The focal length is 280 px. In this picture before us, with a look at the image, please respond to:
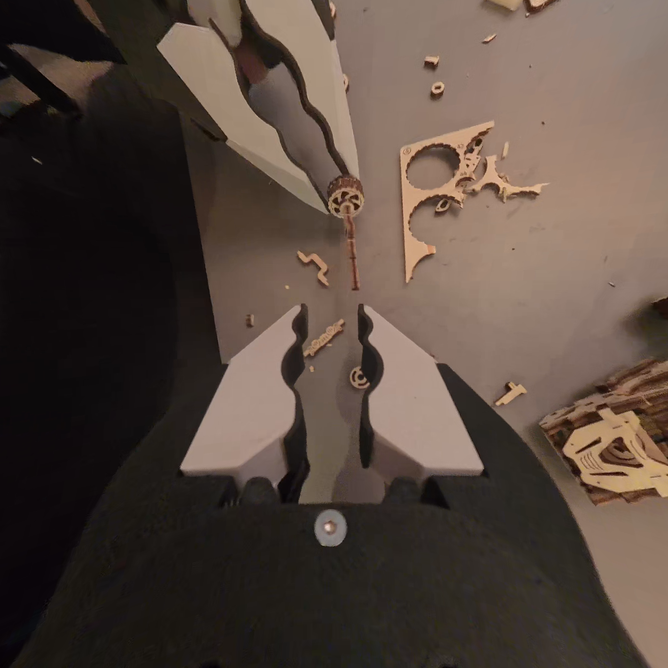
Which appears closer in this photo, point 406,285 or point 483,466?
point 483,466

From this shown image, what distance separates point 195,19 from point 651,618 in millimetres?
335

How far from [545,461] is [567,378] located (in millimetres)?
44

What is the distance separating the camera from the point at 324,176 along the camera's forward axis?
0.653 ft

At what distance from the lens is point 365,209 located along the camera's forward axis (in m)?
0.188

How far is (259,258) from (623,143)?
22.9 cm

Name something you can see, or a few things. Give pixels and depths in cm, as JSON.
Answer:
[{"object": "wheel", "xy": [345, 198], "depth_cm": 16.2}]

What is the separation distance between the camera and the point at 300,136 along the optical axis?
0.210 m

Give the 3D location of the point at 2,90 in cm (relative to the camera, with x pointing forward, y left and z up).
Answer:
(113.0, 133.8, 98.3)

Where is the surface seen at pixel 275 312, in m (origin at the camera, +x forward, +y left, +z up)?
(0.188, 0.039, 0.014)

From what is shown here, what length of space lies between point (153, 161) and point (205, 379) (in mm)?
247

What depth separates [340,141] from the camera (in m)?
0.149

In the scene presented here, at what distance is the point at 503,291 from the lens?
0.160m

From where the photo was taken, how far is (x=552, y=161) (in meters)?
0.168

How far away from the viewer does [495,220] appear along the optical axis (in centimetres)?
16.9

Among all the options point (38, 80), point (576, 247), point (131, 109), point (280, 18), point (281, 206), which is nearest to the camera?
point (280, 18)

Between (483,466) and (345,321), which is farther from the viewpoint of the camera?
(345,321)

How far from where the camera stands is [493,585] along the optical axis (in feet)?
0.141
